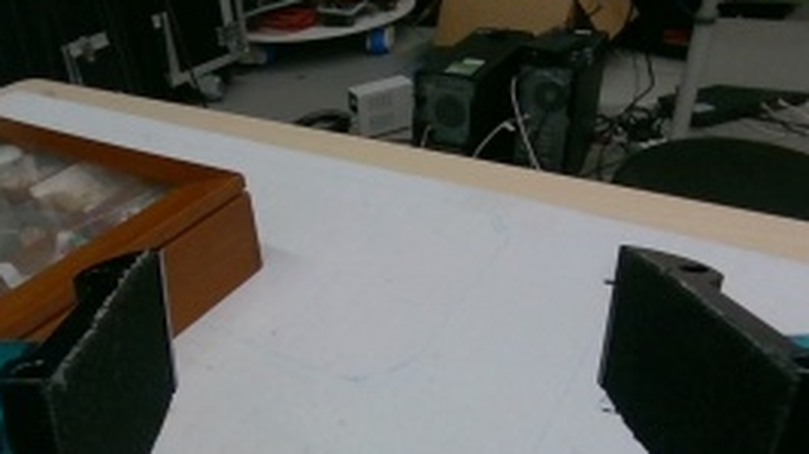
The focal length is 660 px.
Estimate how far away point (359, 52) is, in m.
2.965
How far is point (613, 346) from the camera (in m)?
0.114
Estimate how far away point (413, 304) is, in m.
0.360
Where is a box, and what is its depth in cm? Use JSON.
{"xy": [495, 1], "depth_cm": 238.2}
